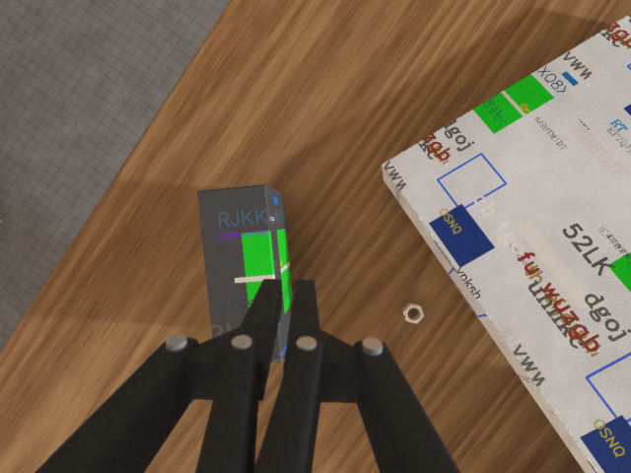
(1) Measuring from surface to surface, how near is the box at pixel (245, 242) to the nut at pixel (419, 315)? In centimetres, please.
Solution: 6.0
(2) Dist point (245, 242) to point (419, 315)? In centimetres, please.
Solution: 10.5
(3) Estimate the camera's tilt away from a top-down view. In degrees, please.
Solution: 4
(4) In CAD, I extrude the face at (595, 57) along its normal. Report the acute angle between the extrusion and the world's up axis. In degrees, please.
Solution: 19
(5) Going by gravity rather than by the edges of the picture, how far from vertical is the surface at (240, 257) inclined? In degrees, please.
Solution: 90
